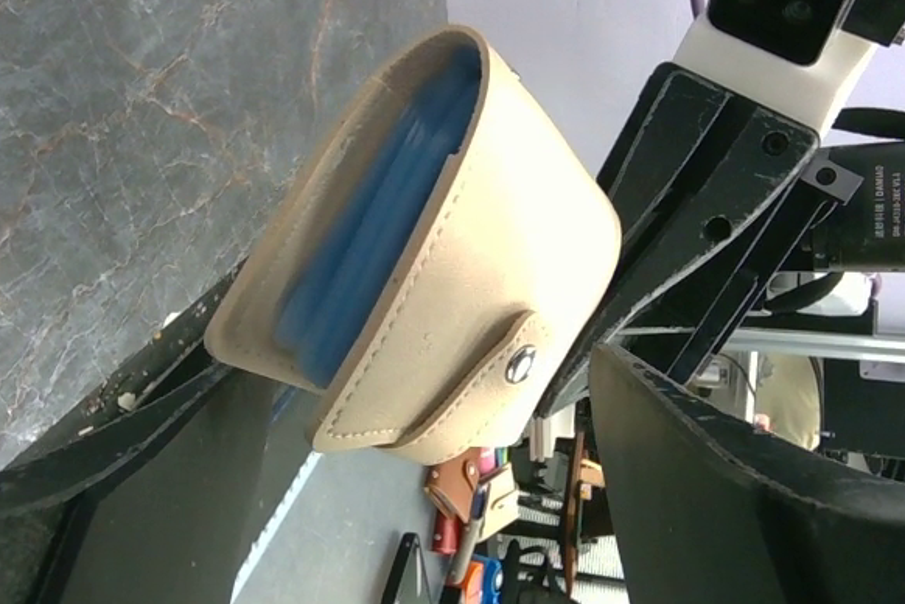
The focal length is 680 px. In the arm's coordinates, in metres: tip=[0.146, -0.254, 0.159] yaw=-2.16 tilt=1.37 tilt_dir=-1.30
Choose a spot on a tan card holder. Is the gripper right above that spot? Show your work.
Tan card holder: pixel (498, 279)
Going straight down, the gripper lands at: (429, 356)
Offset right in the picture ≈ -0.009 m (measured parallel to the ground, though from here the point appears right of the landing spot)
Offset up in the picture ≈ 0.018 m
Picture right, in the arm's axes = (cos(yaw), sin(yaw)) = (cos(-2.16), sin(-2.16)) = (-0.556, -0.831)
Picture up, in the arm's axes = (-sin(yaw), cos(yaw)) = (0.831, -0.556)
Move = offset right × picture right + offset up × picture up = -0.009 × (-0.556, -0.831) + 0.018 × (0.831, -0.556) = (0.020, -0.003) m
New position = tip + move = (0.146, -0.254) + (0.020, -0.003) = (0.166, -0.257) m
Length of the move = √(0.020² + (-0.003)²) = 0.02022 m
Lined up (within 0.02 m)? 0.02022 ≥ 0.02, so no
